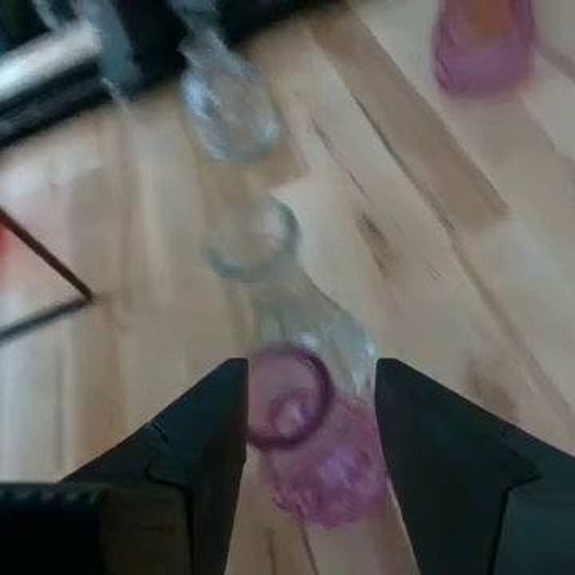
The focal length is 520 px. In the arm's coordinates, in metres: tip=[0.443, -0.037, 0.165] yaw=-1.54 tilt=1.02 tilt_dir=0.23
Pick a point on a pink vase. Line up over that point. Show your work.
Pink vase: pixel (483, 32)
Going straight down, the gripper lands at: (408, 540)
Gap right in the picture ≈ 0.103 m
Gap up in the picture ≈ 0.295 m
Picture right, in the arm's axes = (cos(yaw), sin(yaw)) = (cos(-1.54), sin(-1.54)) = (0.031, -1.000)
Picture up, in the arm's axes = (-sin(yaw), cos(yaw)) = (1.000, 0.031)
Move = gap right × picture right + gap up × picture up = 0.103 × (0.031, -1.000) + 0.295 × (1.000, 0.031) = (0.298, -0.094) m
Target = tip + move = (0.443, -0.037) + (0.298, -0.094) = (0.741, -0.131) m
Distance to move = √(0.298² + (-0.094)²) = 0.312 m
Already lined up (within 0.02 m)? 0.312 ≥ 0.02, so no
